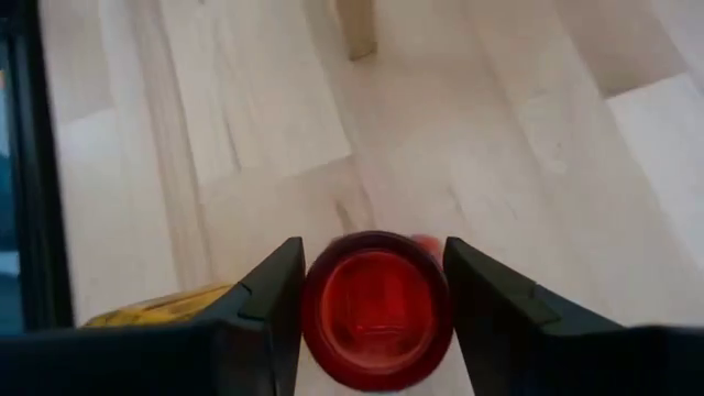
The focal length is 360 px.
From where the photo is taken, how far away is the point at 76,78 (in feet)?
0.848

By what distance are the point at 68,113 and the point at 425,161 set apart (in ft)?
0.830

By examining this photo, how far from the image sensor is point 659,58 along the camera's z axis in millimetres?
199

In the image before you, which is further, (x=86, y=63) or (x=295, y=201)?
(x=86, y=63)

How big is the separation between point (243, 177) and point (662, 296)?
0.236 metres

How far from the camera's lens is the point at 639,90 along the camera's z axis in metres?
0.197

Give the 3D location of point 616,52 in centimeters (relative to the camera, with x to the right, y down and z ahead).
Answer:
(15.3, -8.3, 20.3)

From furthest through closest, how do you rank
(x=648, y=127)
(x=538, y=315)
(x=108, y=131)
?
(x=108, y=131)
(x=648, y=127)
(x=538, y=315)

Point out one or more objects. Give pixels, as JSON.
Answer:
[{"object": "red vase", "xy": [376, 308]}]

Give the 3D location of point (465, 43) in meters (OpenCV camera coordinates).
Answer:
(0.070, -0.094, 0.218)

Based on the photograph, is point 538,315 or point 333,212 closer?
point 538,315

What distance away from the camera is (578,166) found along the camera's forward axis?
0.194 metres

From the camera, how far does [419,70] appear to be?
21.9cm

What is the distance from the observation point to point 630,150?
192mm

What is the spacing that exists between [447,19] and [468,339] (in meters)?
0.203

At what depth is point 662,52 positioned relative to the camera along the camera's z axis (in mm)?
199

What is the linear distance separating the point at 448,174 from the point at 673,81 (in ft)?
0.437

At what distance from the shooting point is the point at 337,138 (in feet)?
0.717
